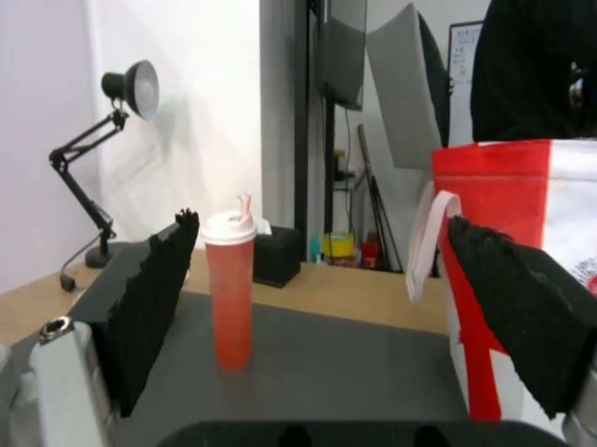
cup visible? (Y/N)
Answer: Y
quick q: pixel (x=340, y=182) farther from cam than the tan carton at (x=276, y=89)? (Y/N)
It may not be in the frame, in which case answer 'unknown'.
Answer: unknown
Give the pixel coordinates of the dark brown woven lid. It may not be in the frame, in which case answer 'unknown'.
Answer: unknown
